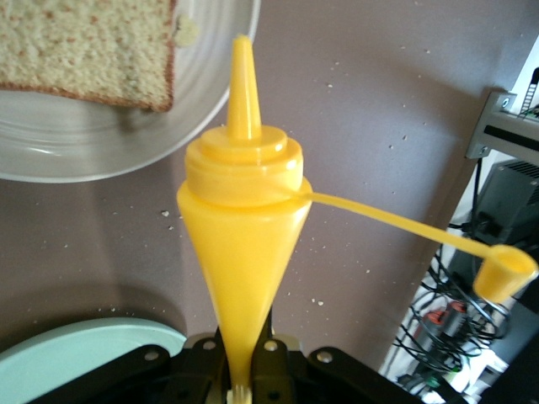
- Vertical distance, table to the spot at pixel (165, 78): 2.2 cm
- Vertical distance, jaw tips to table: 11.9 cm
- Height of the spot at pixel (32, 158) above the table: 2.0 cm
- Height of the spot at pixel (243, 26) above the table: 2.5 cm
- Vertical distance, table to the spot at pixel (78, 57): 2.2 cm
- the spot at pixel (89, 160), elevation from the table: 2.0 cm
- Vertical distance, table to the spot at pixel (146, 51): 2.2 cm
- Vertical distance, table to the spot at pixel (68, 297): 0.0 cm
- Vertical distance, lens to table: 21.6 cm
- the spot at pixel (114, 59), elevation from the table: 2.2 cm
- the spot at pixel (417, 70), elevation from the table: 0.0 cm
